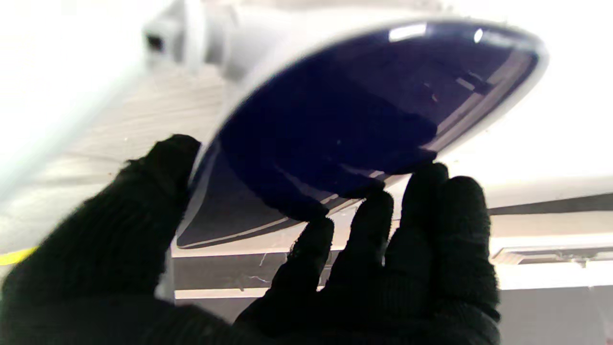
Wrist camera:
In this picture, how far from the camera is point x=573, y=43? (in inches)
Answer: That's 4.1in.
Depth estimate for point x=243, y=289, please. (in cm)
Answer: Point x=243, y=289 sits about 39.8cm away.
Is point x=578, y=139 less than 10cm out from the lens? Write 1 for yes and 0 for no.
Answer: 0
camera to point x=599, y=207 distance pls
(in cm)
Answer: That's 38.9cm.
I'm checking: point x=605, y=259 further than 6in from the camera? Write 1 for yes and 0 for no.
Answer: 1
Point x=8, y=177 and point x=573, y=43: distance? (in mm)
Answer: About 306mm, straight-line.
